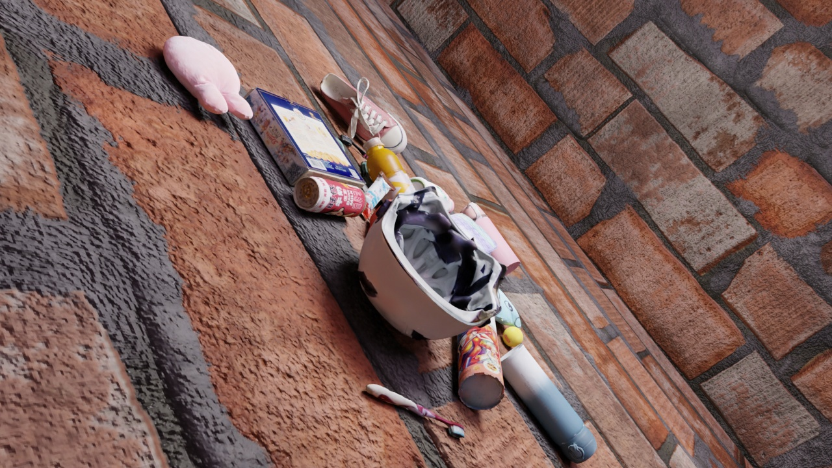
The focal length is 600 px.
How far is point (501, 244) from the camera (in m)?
1.472
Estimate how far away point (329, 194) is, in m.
0.916
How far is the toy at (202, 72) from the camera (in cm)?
88.8
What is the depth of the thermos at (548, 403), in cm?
105.3
